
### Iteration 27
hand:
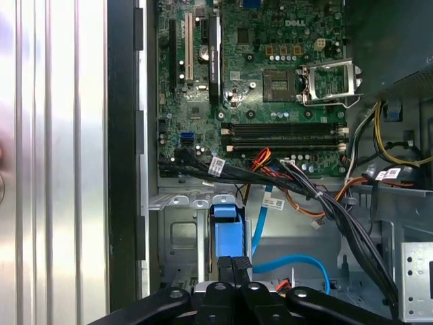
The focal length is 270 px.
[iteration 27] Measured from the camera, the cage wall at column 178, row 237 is 356 mm away.
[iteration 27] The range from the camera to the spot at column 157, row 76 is 348 mm.

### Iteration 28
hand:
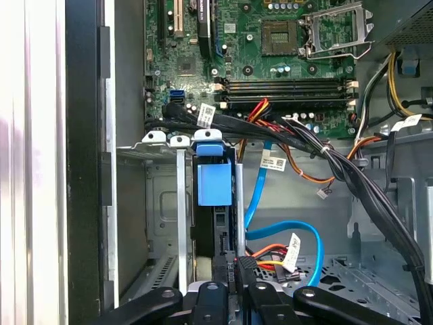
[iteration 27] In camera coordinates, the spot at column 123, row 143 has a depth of 187 mm.

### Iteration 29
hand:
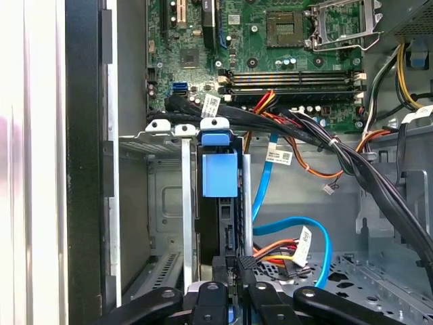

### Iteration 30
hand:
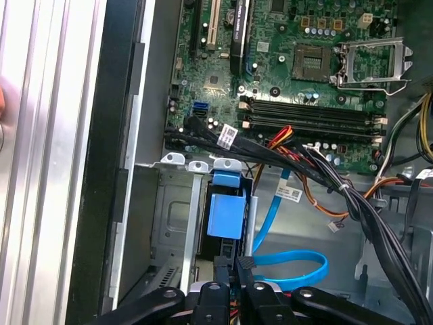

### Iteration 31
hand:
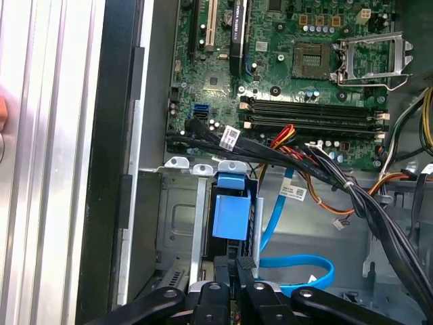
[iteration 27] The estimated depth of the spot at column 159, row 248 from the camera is 354 mm.
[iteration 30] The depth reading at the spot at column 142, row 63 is 160 mm.
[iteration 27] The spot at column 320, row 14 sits 349 mm from the camera.
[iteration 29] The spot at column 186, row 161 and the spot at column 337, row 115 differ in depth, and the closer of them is the spot at column 186, row 161.
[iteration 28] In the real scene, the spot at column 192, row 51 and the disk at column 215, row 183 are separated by 205 mm, point to point.
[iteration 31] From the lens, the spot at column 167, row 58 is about 279 mm away.
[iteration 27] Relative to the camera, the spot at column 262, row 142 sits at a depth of 335 mm.
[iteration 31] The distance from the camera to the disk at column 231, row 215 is 162 mm.
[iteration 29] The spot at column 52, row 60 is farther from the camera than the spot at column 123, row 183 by 100 mm.
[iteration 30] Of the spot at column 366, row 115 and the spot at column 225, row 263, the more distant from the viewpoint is the spot at column 366, row 115.
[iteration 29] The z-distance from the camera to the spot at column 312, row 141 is 247 mm.
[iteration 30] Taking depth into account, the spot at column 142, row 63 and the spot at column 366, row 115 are 247 mm apart.
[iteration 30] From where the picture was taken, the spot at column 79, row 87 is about 337 mm away.
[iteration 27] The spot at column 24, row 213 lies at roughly 360 mm from the camera.
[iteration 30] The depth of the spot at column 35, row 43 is 340 mm.
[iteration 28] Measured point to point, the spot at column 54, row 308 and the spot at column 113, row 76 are 315 mm apart.
